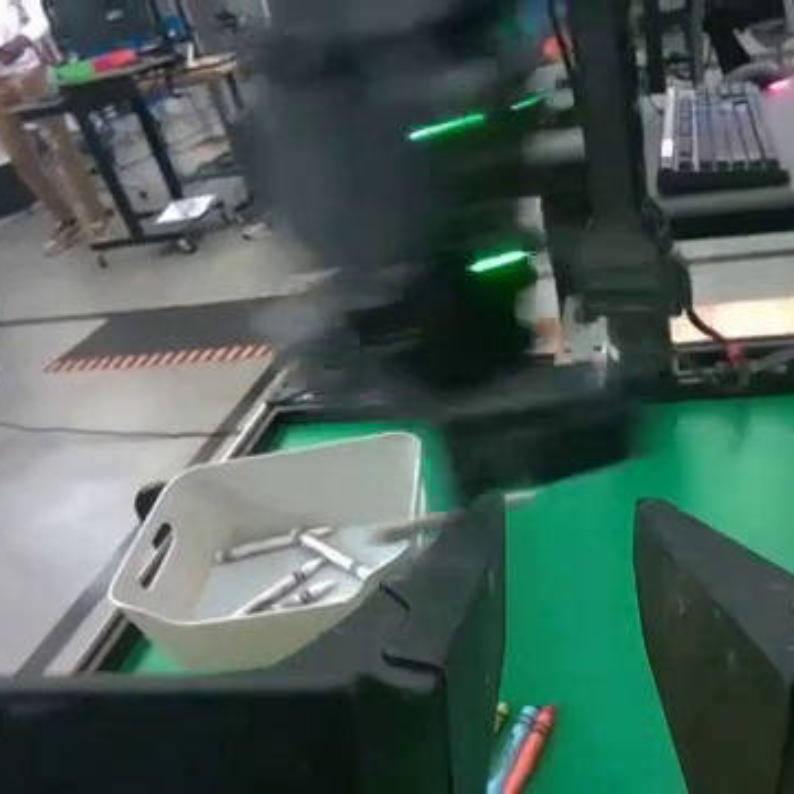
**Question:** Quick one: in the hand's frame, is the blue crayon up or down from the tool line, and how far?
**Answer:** Down: 24.5 centimetres

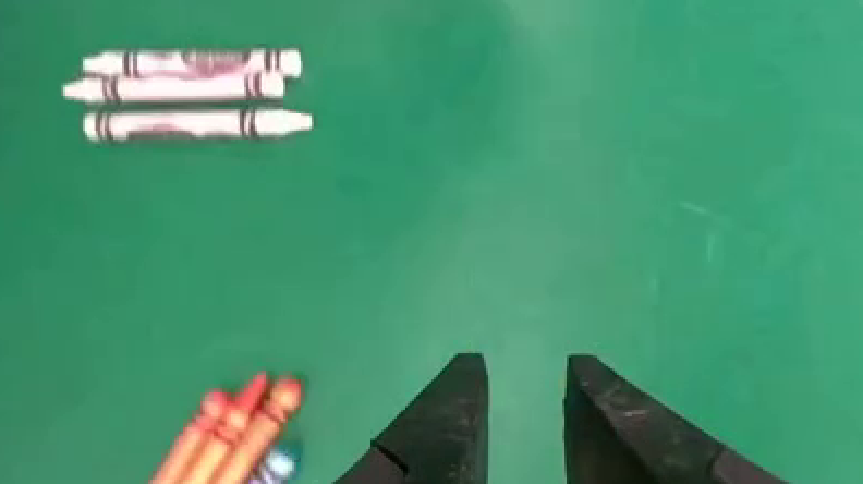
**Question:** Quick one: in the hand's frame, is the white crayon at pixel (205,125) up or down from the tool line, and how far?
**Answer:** Up: 1.3 centimetres

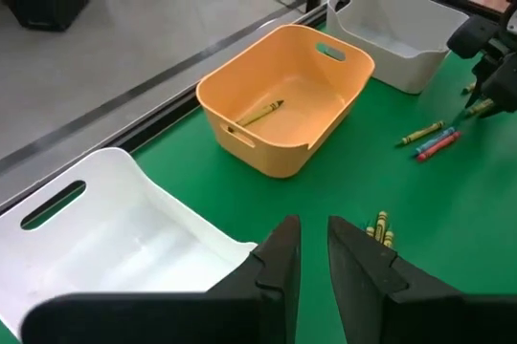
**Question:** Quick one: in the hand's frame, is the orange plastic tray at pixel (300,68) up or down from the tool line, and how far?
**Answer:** Up: 4.7 centimetres

